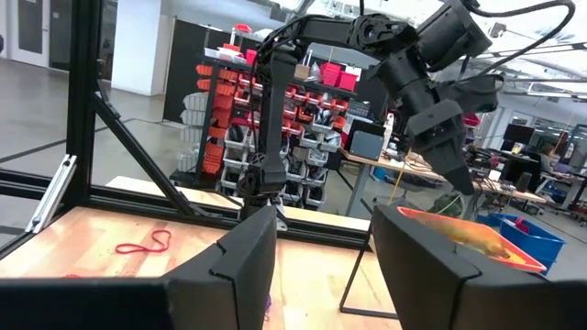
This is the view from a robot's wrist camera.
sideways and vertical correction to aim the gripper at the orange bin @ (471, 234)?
In its own frame, the gripper should go toward the orange bin @ (471, 234) by 24.9 cm to the right and 19.0 cm down.
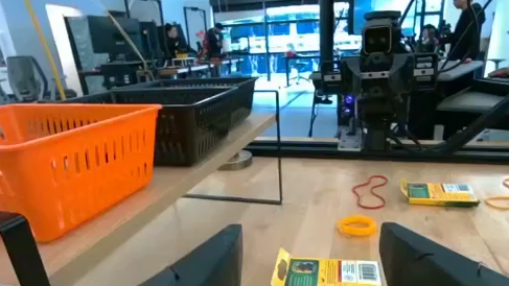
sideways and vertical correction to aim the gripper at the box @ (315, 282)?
In its own frame, the gripper should go toward the box @ (315, 282) by 2.8 cm to the right and 16.6 cm down.
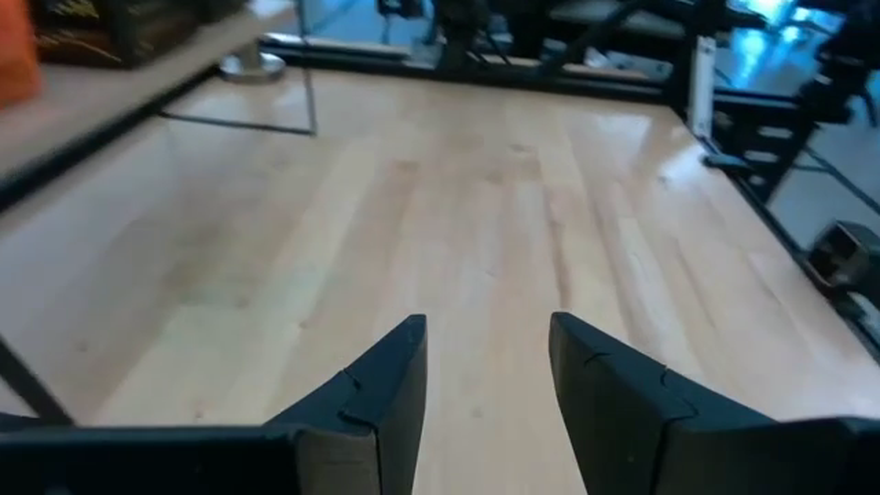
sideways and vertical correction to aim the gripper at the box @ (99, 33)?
In its own frame, the gripper should go toward the box @ (99, 33) by 21.1 cm to the left and 8.7 cm up.
